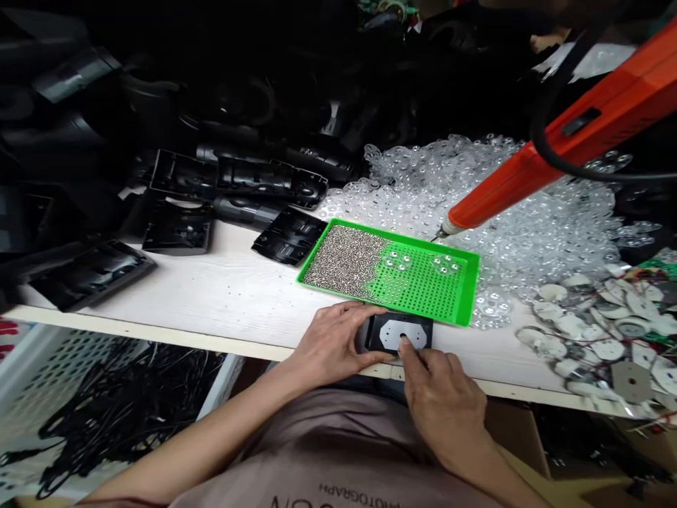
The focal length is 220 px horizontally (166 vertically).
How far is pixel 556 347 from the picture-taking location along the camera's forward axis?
0.939 ft

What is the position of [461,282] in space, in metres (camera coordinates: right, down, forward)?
(0.196, 0.061, 0.344)

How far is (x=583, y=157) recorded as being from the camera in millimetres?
107

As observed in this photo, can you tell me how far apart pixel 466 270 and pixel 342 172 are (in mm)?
298

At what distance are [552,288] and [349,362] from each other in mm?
326

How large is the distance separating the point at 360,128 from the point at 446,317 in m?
0.419

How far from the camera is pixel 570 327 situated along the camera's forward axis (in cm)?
29.5

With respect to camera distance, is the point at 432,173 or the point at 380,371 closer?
the point at 380,371

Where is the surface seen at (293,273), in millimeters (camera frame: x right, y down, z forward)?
(-69, 40, 355)

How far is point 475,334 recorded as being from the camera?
1.045 ft

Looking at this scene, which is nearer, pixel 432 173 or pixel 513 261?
pixel 513 261

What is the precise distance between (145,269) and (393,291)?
1.163ft

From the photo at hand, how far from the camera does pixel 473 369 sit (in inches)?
11.81

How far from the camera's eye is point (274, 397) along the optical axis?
0.234 meters

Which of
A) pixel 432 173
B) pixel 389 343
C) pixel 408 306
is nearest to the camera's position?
pixel 389 343

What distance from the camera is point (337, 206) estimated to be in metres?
0.395

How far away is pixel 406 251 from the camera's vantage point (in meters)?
0.361

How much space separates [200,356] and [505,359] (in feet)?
2.357

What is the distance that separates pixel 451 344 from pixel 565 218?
330 mm

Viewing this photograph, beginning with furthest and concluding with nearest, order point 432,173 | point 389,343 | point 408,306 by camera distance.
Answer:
point 432,173 → point 408,306 → point 389,343

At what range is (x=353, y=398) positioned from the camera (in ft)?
1.111

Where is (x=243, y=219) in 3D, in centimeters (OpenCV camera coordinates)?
(-14.7, -7.2, 36.1)
